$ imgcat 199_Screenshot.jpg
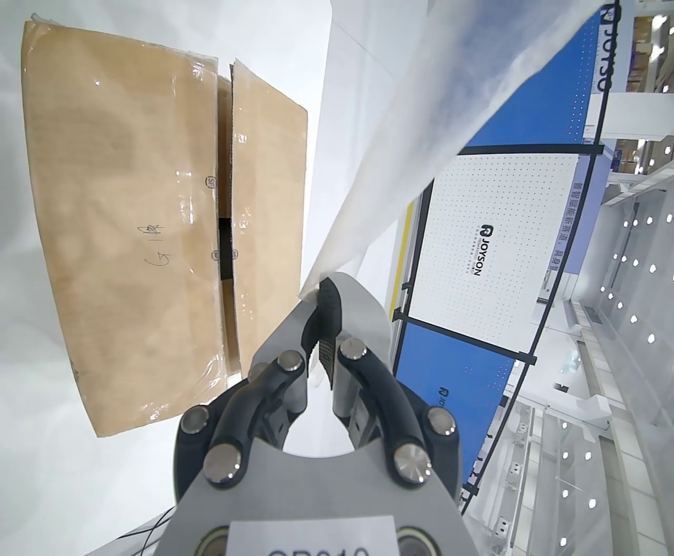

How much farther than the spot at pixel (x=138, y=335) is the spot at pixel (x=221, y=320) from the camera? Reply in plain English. The spot at pixel (x=221, y=320) sits 4 cm further back.
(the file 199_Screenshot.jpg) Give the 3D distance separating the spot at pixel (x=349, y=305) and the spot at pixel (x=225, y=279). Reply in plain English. approx 21 cm
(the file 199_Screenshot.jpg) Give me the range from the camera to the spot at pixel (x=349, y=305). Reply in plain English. About 10 cm.
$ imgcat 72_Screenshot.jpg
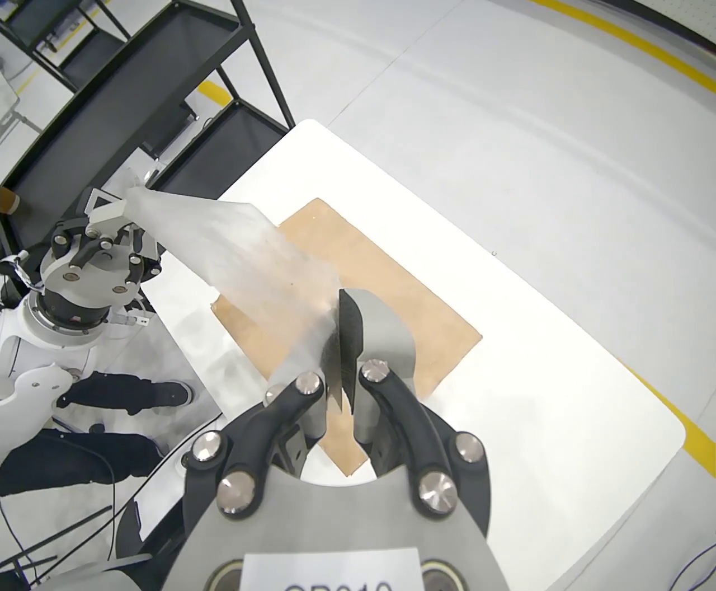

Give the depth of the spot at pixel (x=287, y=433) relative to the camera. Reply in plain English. The depth is 8 cm.
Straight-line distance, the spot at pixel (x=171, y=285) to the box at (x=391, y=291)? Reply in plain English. About 55 cm.
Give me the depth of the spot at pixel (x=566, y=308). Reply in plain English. About 101 cm from the camera.
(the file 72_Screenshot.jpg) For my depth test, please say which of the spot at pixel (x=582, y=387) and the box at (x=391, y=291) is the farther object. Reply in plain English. The spot at pixel (x=582, y=387) is the farther one.
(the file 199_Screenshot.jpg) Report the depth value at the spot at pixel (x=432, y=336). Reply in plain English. I'd estimate 234 cm.
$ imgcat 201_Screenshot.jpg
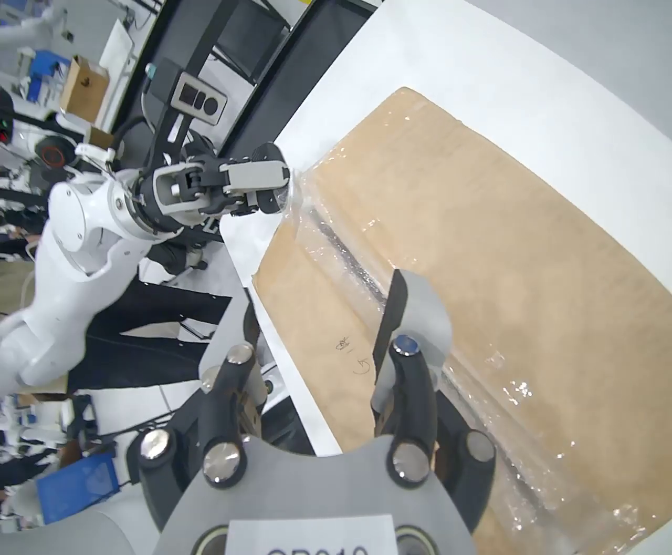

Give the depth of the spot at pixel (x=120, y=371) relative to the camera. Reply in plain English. It's roughly 66 cm from the lens.
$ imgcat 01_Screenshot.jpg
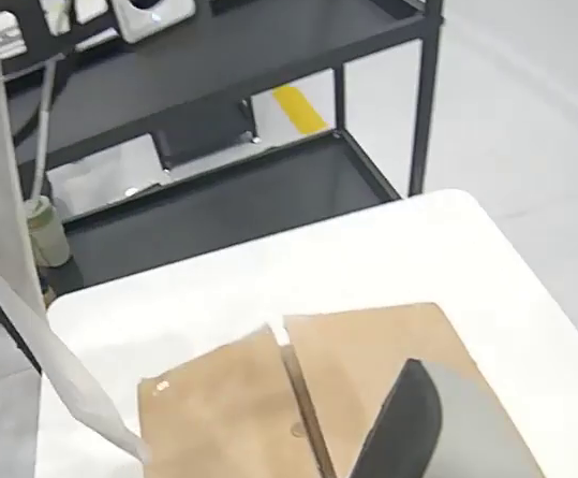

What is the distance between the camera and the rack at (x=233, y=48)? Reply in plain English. The depth is 88 cm.
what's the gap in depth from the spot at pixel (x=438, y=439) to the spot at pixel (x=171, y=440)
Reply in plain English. Just about 26 cm.
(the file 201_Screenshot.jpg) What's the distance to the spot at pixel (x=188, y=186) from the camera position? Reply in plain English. Estimated at 21 cm.
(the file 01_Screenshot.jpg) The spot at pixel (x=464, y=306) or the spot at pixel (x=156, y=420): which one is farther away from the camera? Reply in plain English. The spot at pixel (x=464, y=306) lies farther out.
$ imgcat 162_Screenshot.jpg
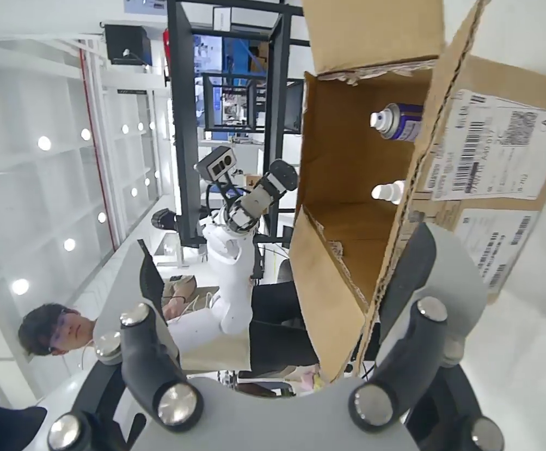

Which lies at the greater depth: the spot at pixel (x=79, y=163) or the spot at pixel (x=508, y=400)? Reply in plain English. The spot at pixel (x=79, y=163) is deeper.
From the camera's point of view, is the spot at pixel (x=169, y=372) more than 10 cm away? no
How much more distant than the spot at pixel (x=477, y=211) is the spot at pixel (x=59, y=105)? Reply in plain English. Roughly 409 cm farther from the camera.
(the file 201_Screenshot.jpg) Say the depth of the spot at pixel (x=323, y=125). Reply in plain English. It's 45 cm away.
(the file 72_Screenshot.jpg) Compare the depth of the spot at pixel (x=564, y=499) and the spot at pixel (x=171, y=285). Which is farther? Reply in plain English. The spot at pixel (x=171, y=285) sits farther back.
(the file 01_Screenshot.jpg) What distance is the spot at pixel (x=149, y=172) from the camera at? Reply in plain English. The depth is 192 cm.
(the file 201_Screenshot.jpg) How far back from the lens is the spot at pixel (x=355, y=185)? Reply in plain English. It's roughly 21 cm from the lens.
